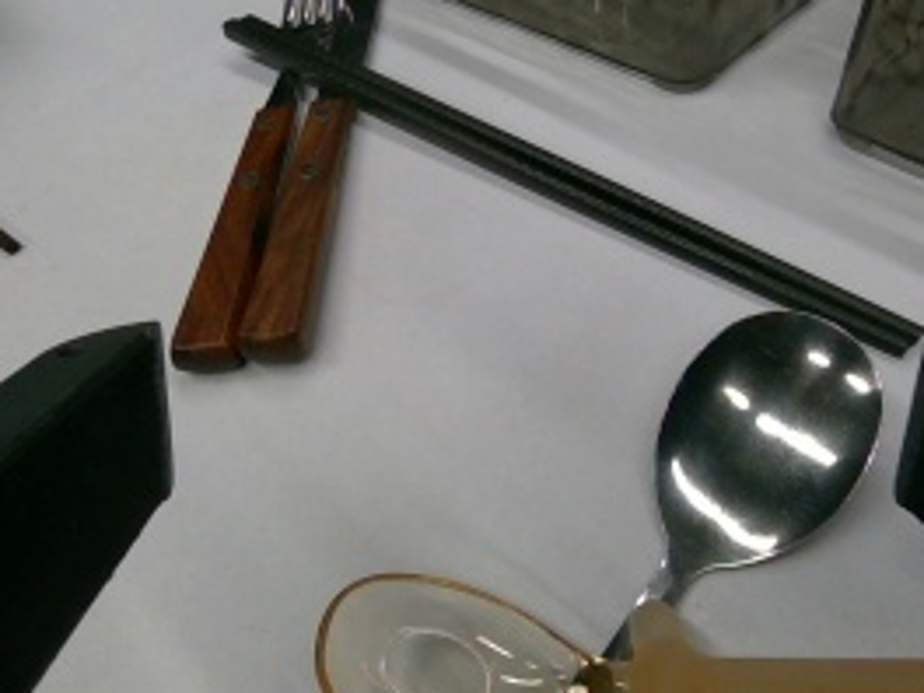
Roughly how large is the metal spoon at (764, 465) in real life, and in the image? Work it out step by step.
Real span ≈ 4.6 cm
Edge pixels: (753, 560), (782, 314)
Span in pixels = sqrt((782 - 753)^2 + (560 - 314)^2) = 248 px
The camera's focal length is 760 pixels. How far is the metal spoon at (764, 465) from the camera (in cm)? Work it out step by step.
Depth = focal length * real span / span in pixels = 760 * 4.6 / 248 = 14.1 cm
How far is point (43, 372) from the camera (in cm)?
6.9
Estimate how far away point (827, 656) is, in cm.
12.4
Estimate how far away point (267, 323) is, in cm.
17.4
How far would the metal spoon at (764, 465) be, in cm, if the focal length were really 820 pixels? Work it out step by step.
Depth = focal length * real span / span in pixels = 820 * 4.6 / 248 = 15.2 cm
